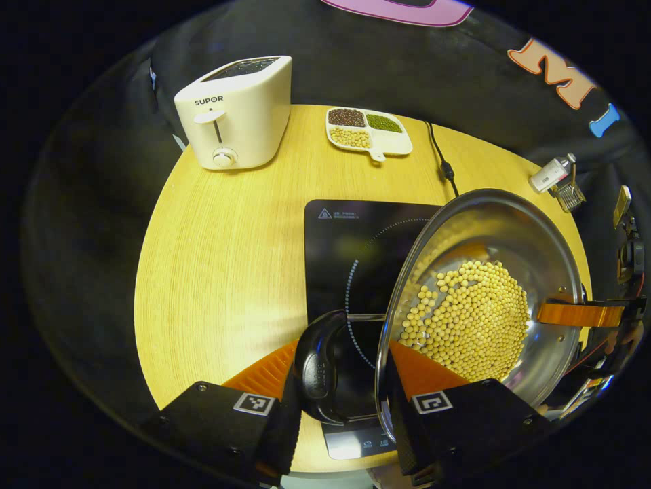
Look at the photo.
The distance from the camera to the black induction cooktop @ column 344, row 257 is 19.4 cm.
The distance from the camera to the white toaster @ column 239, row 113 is 19.6 cm.
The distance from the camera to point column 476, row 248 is 17.2 cm.
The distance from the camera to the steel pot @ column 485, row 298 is 16.3 cm.
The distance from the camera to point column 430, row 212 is 22.5 cm.
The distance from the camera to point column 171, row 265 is 21.7 cm.
